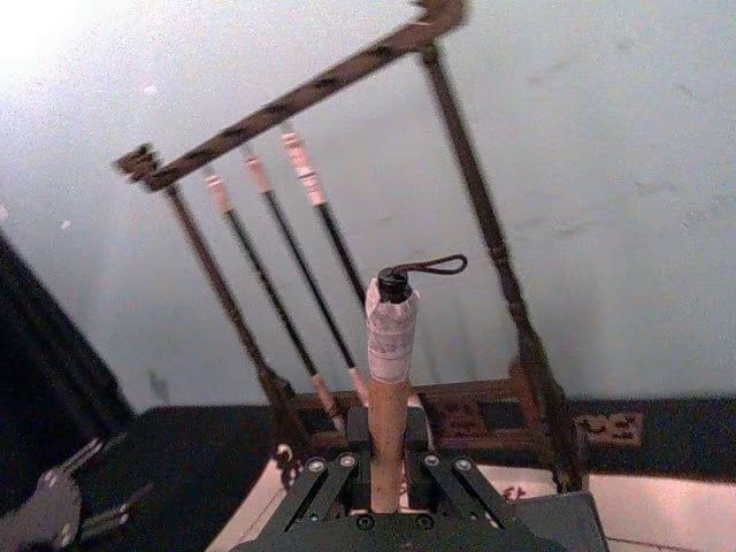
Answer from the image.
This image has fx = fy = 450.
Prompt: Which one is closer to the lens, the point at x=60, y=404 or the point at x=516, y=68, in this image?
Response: the point at x=516, y=68

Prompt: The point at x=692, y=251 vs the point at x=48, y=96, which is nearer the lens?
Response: the point at x=692, y=251

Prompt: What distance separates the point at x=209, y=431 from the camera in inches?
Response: 27.4 inches

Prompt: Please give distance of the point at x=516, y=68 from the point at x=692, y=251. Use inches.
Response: 7.4 inches

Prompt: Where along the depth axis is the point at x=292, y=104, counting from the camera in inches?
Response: 11.4 inches

